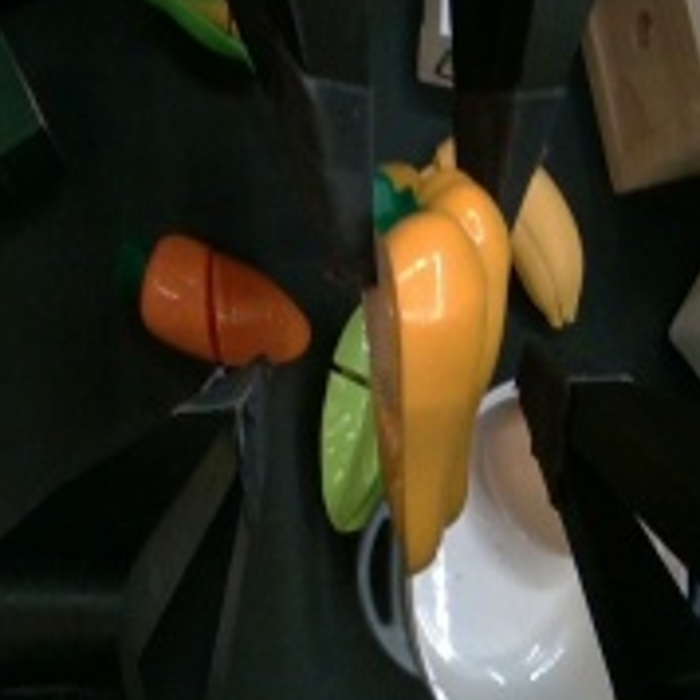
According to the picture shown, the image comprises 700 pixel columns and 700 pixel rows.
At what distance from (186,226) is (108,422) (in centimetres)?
7.0

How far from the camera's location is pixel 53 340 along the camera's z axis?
10.08 inches

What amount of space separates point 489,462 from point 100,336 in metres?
0.169

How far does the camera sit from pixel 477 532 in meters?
0.271

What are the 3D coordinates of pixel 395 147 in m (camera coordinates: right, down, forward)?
(0.022, -0.073, 0.293)

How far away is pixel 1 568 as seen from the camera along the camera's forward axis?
7.6cm

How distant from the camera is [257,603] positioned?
0.854 ft

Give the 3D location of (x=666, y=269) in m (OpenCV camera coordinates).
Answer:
(0.165, -0.032, 0.315)

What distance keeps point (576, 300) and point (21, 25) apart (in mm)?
264

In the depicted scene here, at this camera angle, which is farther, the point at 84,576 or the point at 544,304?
the point at 544,304

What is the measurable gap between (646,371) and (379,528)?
0.506 ft

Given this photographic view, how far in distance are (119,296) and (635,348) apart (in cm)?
24.5

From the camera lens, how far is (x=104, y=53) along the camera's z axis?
0.274 m

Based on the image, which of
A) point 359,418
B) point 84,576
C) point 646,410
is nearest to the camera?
point 84,576

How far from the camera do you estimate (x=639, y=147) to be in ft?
0.938

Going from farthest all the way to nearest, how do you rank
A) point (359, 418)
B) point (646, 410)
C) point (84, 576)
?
point (359, 418) > point (646, 410) > point (84, 576)

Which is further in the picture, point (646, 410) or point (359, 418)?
point (359, 418)

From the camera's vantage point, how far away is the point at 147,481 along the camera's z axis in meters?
0.093

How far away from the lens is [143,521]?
8.4cm

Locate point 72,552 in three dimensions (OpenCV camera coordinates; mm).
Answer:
(-34, 19, 78)

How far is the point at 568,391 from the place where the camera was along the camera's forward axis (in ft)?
0.384

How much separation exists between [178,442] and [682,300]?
0.292m

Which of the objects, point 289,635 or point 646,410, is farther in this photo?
point 289,635
